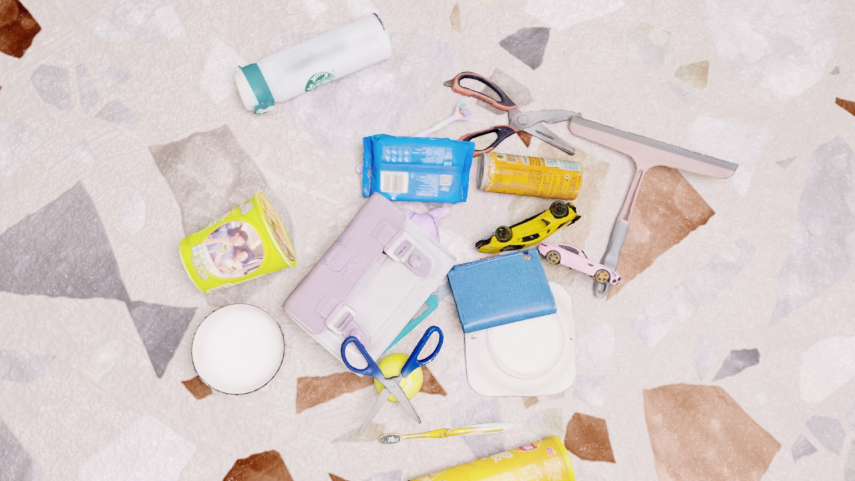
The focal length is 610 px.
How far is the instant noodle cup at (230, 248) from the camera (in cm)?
80.8
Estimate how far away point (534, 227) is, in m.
0.85
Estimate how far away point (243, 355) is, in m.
0.77
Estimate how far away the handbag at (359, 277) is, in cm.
79.9
